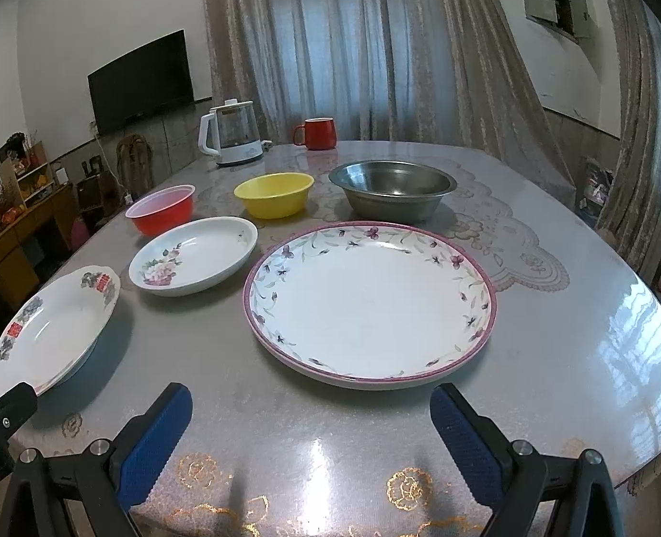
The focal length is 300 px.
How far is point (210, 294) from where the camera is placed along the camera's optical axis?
0.890 ft

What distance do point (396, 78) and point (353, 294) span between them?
6.058 ft

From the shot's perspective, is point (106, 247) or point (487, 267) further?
point (106, 247)

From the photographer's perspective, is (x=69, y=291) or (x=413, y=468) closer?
(x=413, y=468)

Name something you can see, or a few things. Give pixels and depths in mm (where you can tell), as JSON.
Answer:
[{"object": "yellow bowl", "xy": [275, 193]}, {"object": "red mug", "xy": [317, 132], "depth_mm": 750}, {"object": "big pink-rimmed plate", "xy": [370, 303], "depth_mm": 247}, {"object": "steel bowl", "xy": [396, 188]}, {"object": "small flowered dish", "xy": [194, 261], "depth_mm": 317}, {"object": "white kettle", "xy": [234, 132], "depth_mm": 689}]

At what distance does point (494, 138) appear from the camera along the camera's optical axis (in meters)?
1.497

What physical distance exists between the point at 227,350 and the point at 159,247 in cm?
19.9

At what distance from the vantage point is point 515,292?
256 millimetres

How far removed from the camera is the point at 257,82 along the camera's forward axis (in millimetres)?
1645

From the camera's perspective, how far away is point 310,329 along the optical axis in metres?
0.224

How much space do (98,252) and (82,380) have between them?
0.299 metres

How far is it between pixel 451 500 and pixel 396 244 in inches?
9.85

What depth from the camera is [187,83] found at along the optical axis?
163.3cm

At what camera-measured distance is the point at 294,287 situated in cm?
26.5

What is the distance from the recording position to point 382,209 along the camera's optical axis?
0.352 m

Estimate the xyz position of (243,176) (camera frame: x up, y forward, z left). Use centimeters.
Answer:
(21.1, 62.3, 19.3)

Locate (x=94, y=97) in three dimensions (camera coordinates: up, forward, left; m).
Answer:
(1.521, 1.547, 1.907)

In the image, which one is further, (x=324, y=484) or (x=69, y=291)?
(x=69, y=291)
